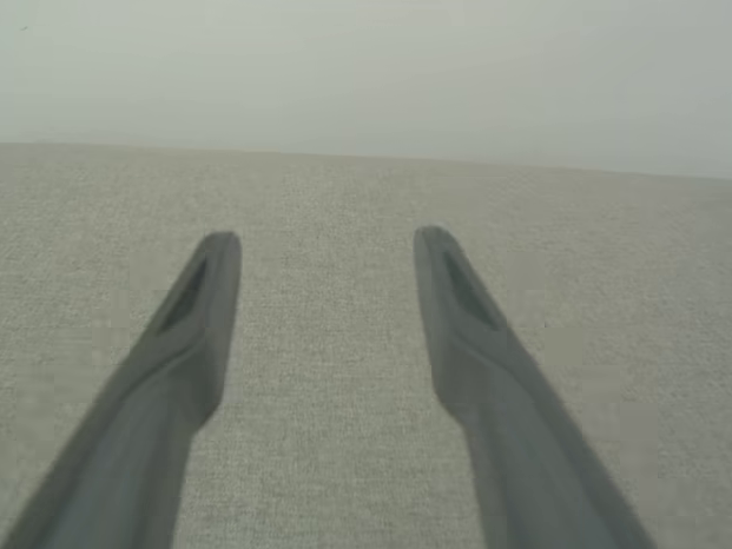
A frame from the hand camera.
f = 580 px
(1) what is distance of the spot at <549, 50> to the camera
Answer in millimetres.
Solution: 620 mm
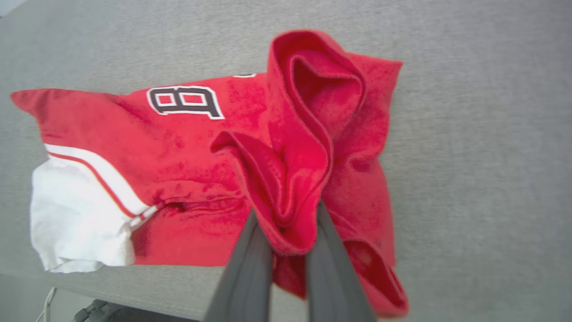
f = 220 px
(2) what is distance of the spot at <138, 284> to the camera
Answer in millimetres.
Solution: 187 mm
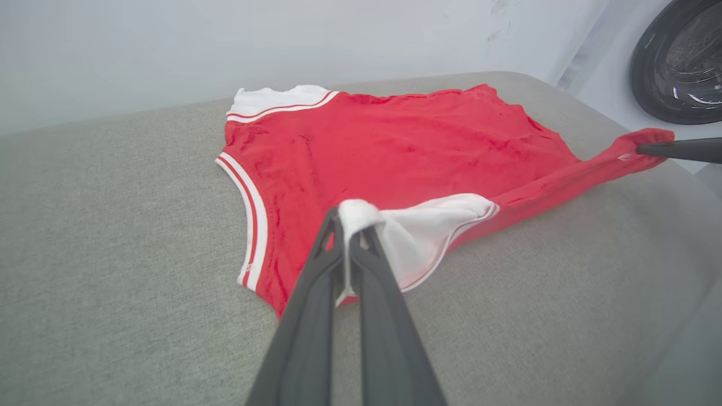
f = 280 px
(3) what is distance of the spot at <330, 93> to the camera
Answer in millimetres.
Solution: 404 mm
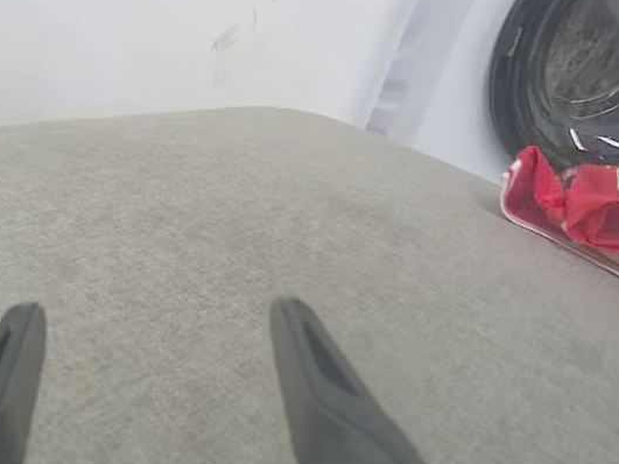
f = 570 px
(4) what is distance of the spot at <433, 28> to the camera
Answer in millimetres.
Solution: 1143 mm
